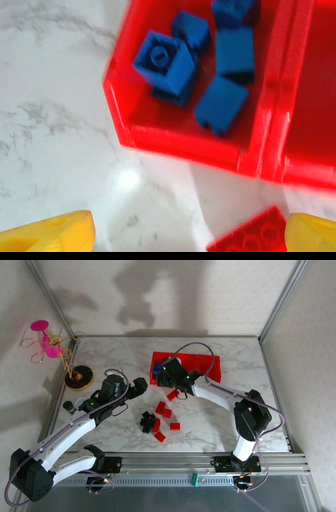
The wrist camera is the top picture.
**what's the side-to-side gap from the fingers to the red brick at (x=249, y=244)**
For the red brick at (x=249, y=244): 44 mm right.

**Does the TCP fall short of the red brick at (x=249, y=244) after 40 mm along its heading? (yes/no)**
Yes.

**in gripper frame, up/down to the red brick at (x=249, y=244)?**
Jog 84 mm down.

